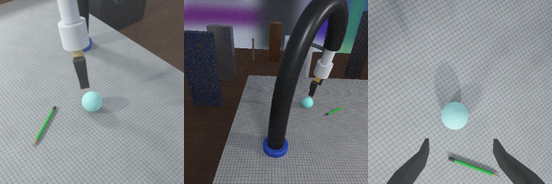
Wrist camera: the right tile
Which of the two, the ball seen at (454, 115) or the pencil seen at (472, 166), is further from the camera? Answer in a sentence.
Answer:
Of the pair the ball seen at (454, 115) and the pencil seen at (472, 166), the one farther out is the pencil.
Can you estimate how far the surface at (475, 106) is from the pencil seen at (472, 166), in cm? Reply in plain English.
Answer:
Straight-line distance, the pencil seen at (472, 166) to the surface at (475, 106): 14 centimetres.
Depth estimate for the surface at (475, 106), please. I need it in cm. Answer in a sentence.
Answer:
The z-distance from the camera to the surface at (475, 106) is 31 centimetres.
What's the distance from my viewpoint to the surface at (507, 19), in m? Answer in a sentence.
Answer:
The range from the camera to the surface at (507, 19) is 0.32 metres.
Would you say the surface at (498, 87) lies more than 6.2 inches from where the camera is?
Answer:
Yep.
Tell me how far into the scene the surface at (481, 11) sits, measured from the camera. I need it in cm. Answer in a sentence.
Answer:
Looking through the camera, the surface at (481, 11) is about 31 centimetres away.
